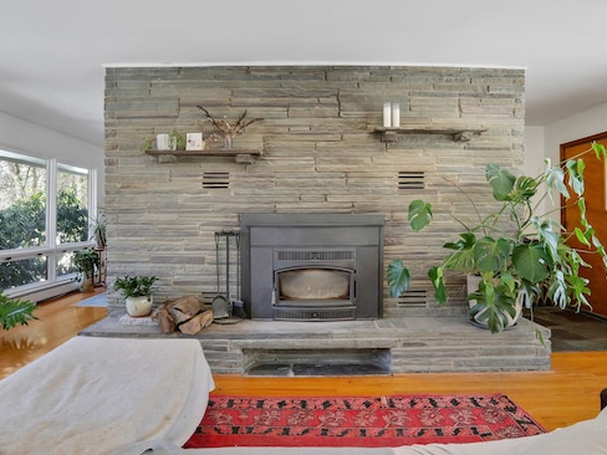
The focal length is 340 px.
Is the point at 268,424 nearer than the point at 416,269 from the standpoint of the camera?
Yes

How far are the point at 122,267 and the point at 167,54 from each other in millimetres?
1782

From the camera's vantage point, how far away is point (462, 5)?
6.56ft

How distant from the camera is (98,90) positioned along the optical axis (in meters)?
3.40

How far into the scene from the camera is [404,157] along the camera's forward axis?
2.89 m

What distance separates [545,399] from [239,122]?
9.46 feet

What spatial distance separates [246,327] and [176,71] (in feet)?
7.18

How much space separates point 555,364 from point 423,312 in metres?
0.99

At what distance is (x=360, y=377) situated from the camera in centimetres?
240

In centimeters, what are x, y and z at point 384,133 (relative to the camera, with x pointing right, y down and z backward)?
(67, -77, -276)

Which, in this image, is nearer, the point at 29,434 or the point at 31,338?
the point at 29,434

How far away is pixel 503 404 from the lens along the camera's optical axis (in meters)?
2.00

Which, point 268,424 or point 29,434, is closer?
point 29,434

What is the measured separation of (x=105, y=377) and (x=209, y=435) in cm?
66

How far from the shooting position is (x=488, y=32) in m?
2.30

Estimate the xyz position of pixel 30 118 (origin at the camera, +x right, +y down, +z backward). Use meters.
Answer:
(-3.41, -1.37, -4.38)

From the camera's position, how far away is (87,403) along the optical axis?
125cm

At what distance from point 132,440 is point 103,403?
0.25 metres

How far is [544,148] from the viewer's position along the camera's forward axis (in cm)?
437

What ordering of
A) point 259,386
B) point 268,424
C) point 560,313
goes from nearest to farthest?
1. point 268,424
2. point 259,386
3. point 560,313

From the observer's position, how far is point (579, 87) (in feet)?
10.4

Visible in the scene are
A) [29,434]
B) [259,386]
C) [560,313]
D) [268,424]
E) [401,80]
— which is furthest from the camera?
[560,313]

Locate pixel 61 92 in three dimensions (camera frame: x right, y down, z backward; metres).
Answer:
(-2.40, -1.34, -3.46)
